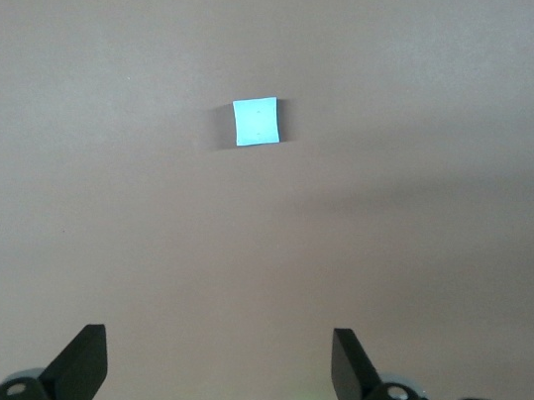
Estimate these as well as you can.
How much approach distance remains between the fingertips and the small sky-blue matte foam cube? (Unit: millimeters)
approximately 377 mm
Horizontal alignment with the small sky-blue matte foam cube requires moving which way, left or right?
right
